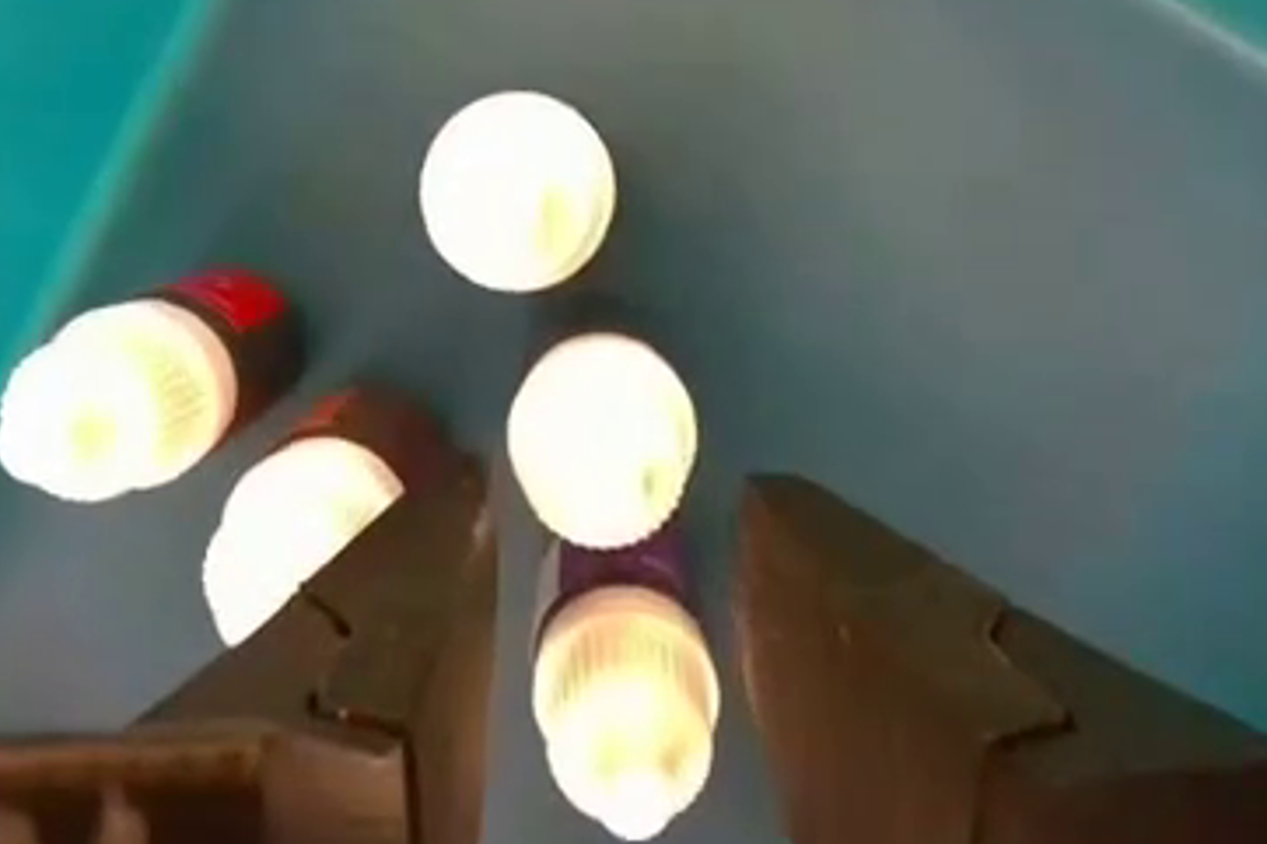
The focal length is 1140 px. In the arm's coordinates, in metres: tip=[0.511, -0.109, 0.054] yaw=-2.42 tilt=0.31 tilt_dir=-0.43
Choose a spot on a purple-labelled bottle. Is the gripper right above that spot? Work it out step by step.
Purple-labelled bottle: pixel (621, 684)
Going straight down, the gripper lands at: (628, 507)
Offset right in the image ≈ 0.000 m
Offset up in the image ≈ -0.013 m
Image right, in the arm's axes = (cos(yaw), sin(yaw)) = (cos(-2.42), sin(-2.42)) = (-0.751, -0.661)
Image up, in the arm's axes = (-sin(yaw), cos(yaw)) = (0.661, -0.751)
Move = offset right × image right + offset up × image up = 0.000 × (-0.751, -0.661) + (-0.013) × (0.661, -0.751) = (-0.009, 0.010) m
New position = tip + move = (0.511, -0.109) + (-0.009, 0.010) = (0.502, -0.099) m
Distance to move = √((-0.009)² + 0.010²) = 0.013 m
Lined up (within 0.02 m)? 0.013 < 0.02, so yes
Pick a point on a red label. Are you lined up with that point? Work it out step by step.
Red label: pixel (229, 299)
Going straight down, the gripper lands at: (628, 507)
Offset right in the image ≈ -0.044 m
Offset up in the image ≈ 0.020 m
Image right, in the arm's axes = (cos(yaw), sin(yaw)) = (cos(-2.42), sin(-2.42)) = (-0.751, -0.661)
Image up, in the arm's axes = (-sin(yaw), cos(yaw)) = (0.661, -0.751)
Move = offset right × image right + offset up × image up = -0.044 × (-0.751, -0.661) + 0.020 × (0.661, -0.751) = (0.046, 0.014) m
New position = tip + move = (0.511, -0.109) + (0.046, 0.014) = (0.557, -0.095) m
Distance to move = √(0.046² + 0.014²) = 0.048 m
Lined up (within 0.02 m)? 0.048 ≥ 0.02, so no
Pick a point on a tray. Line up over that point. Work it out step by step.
Tray: pixel (1216, 229)
Going straight down, the gripper lands at: (628, 507)
Offset right in the image ≈ 0.066 m
Offset up in the image ≈ 0.027 m
Image right, in the arm's axes = (cos(yaw), sin(yaw)) = (cos(-2.42), sin(-2.42)) = (-0.751, -0.661)
Image up, in the arm's axes = (-sin(yaw), cos(yaw)) = (0.661, -0.751)
Move = offset right × image right + offset up × image up = 0.066 × (-0.751, -0.661) + 0.027 × (0.661, -0.751) = (-0.032, -0.064) m
New position = tip + move = (0.511, -0.109) + (-0.032, -0.064) = (0.479, -0.173) m
Distance to move = √((-0.032)² + (-0.064)²) = 0.072 m
Lined up before the move (within 0.02 m)? 0.072 ≥ 0.02, so no
